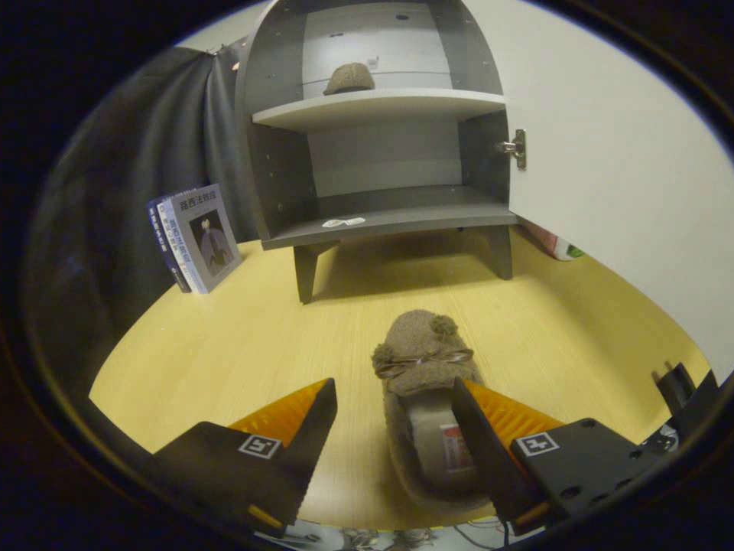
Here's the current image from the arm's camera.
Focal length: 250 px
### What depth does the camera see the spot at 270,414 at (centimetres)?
9.6 centimetres

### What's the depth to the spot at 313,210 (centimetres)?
43.7 centimetres

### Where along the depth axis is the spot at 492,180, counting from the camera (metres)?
0.354 metres

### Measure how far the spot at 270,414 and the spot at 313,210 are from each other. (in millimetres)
404 millimetres

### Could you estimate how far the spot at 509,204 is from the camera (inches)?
11.6 inches

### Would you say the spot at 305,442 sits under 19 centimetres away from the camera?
yes

